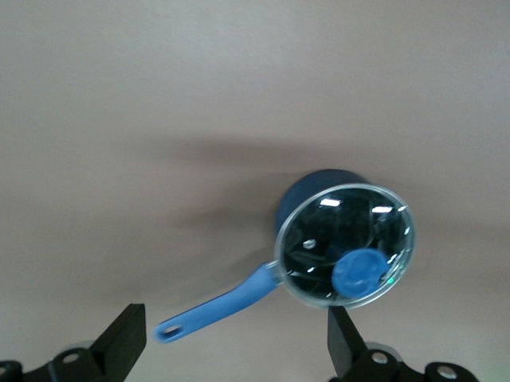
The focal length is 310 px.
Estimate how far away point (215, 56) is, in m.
0.37
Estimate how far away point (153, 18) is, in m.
0.35
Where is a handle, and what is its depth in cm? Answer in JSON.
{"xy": [219, 302], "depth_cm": 37.5}
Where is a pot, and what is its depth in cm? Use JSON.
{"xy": [319, 187], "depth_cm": 36.1}
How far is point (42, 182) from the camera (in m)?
0.40
